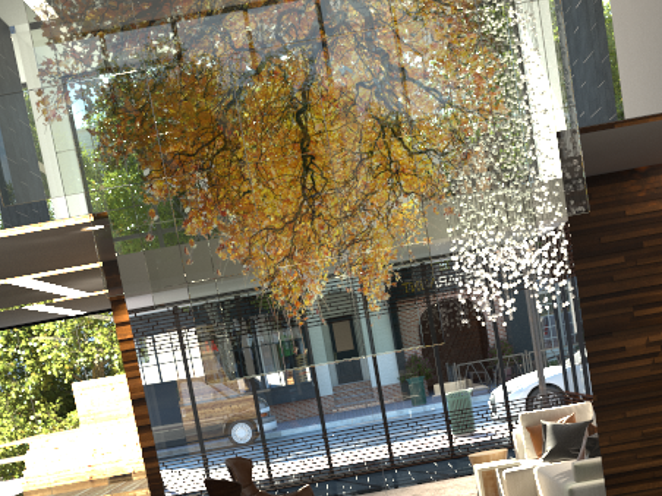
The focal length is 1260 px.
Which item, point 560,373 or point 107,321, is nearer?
point 560,373

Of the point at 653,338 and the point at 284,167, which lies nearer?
the point at 284,167

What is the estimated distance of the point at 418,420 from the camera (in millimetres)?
8058

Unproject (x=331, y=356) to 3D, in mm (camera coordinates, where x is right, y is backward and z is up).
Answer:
(3, -7178, -595)

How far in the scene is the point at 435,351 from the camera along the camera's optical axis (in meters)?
8.10

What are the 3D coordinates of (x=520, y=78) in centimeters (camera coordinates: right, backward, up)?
(103, -729, 88)

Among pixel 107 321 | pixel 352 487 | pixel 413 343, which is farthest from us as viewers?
pixel 107 321

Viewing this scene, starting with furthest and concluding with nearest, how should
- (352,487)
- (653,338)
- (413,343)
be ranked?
(653,338) > (352,487) > (413,343)

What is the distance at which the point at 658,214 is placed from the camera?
11092mm

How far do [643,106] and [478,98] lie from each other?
57.1 inches

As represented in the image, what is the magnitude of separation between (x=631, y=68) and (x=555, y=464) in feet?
8.04

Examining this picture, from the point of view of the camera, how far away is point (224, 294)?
721 cm

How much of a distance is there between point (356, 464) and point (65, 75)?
2828 mm

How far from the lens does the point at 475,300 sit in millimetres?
8115

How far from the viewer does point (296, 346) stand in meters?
7.19

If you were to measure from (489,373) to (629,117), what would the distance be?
176cm

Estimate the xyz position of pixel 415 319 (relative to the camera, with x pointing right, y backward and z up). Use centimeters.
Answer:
(47, -719, -39)

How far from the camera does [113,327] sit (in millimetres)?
17243

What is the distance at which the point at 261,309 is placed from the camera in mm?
7205

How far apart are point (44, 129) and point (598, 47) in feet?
11.0

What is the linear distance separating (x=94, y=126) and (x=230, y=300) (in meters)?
1.16

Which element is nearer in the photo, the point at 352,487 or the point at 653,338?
the point at 352,487

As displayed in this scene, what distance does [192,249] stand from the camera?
7.23m
